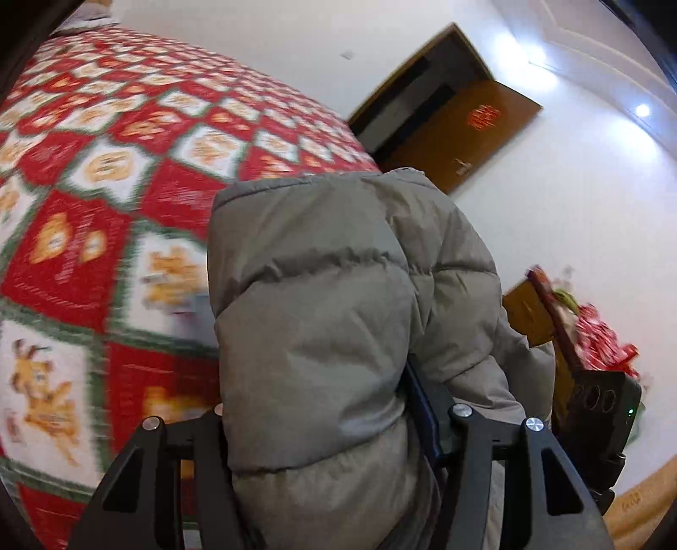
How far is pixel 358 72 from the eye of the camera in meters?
1.543

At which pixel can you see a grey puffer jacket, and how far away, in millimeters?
[322,275], 97 millimeters

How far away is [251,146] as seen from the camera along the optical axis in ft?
1.148

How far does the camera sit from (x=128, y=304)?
123 millimetres

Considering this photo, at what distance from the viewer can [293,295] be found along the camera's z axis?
0.295ft

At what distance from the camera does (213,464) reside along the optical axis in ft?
0.179

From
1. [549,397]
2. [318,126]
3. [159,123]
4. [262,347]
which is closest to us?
[262,347]

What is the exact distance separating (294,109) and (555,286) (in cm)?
160.2

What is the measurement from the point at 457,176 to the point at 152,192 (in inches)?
91.03

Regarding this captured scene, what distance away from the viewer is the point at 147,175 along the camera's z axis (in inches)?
7.15

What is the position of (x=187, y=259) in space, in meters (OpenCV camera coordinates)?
(-0.115, -0.024, 0.172)

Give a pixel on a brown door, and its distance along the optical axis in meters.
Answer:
(466, 131), 1.906 meters

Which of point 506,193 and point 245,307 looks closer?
point 245,307

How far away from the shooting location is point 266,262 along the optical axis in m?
0.093

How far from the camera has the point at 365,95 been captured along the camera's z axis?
5.665 ft

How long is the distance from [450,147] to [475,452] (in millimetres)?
2625

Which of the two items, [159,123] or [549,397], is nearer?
[549,397]

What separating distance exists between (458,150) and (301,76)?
1.502 m

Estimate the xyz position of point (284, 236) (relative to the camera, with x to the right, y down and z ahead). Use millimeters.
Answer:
(-22, -22, 101)
